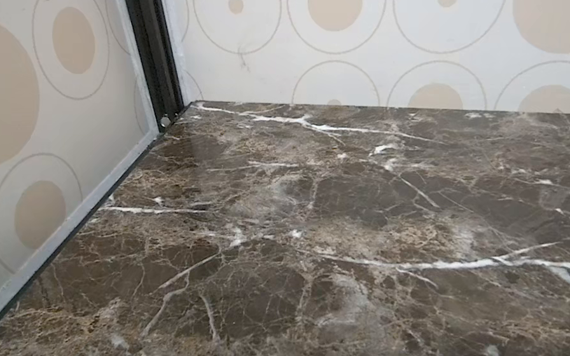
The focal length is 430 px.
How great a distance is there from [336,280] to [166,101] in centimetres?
35.0

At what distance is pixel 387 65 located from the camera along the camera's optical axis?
47.3 cm

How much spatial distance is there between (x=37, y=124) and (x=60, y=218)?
0.285ft

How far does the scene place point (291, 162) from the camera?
1.265 feet

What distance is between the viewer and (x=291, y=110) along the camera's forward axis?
1.538ft

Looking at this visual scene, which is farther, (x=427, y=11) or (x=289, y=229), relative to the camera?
(x=427, y=11)

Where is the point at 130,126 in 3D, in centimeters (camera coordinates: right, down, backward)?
(-18.3, -5.7, -49.8)

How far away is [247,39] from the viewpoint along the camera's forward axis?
0.49m

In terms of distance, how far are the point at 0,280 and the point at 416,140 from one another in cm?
37.5

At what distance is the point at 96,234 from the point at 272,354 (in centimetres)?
17.3

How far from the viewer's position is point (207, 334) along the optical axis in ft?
0.82

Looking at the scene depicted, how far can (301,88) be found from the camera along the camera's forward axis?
1.666 feet

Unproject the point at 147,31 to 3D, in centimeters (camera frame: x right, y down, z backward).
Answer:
(-16.0, -15.9, -48.7)

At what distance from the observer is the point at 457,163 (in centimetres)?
36.6

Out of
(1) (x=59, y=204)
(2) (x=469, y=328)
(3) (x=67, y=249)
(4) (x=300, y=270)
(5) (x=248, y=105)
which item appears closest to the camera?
(2) (x=469, y=328)

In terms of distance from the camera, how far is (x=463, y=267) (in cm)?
27.5

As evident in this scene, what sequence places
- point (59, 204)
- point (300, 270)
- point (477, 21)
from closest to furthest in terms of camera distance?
point (300, 270), point (59, 204), point (477, 21)

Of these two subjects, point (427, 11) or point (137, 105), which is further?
point (137, 105)

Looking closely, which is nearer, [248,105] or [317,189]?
[317,189]

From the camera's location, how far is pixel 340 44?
472 mm

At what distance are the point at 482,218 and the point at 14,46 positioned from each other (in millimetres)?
384

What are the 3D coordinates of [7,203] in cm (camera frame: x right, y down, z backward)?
(-22.8, 1.9, -34.4)

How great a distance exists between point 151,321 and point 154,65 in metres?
0.33
